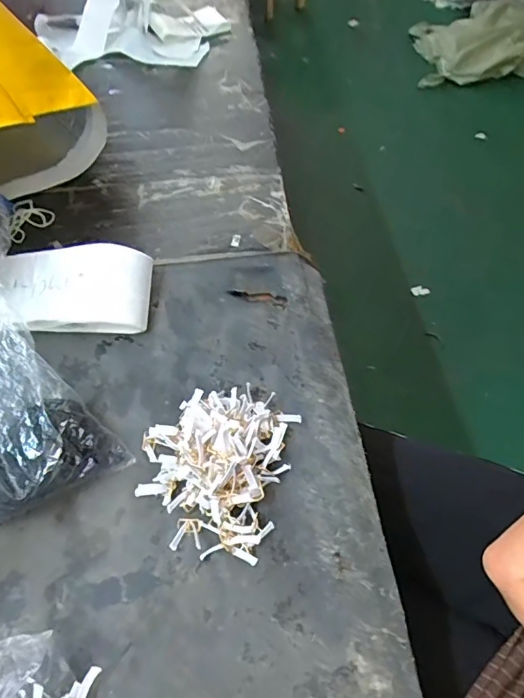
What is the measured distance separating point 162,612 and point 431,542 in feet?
0.82

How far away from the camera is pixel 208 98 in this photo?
0.70m

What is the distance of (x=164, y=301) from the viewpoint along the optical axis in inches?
18.19

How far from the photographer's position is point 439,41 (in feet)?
7.14

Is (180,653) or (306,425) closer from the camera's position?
(180,653)

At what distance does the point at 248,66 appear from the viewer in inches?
28.35

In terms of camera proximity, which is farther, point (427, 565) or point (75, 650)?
point (427, 565)

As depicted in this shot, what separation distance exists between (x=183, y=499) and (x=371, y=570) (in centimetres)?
15.0

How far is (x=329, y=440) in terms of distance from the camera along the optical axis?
1.282 feet

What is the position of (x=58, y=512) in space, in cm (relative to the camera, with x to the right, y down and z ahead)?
(-16.0, 12.9, 37.2)

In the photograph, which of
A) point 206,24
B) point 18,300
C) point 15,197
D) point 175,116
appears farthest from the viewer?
point 206,24

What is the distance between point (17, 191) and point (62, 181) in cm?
5.5

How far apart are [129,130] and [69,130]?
85 millimetres

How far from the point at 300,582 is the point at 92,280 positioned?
0.31m

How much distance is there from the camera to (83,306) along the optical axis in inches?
16.92

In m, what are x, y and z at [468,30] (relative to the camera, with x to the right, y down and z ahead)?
(0.916, -1.408, 2.111)

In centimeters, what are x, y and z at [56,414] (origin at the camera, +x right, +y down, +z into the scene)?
(-15.8, 5.0, 36.5)

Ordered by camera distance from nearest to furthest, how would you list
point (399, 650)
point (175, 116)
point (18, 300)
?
point (399, 650), point (18, 300), point (175, 116)

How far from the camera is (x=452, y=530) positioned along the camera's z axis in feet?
1.43

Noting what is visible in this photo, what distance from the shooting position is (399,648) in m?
0.31

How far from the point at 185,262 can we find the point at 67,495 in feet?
0.81

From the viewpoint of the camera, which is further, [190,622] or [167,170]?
[167,170]

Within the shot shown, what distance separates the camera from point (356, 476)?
1.227 feet
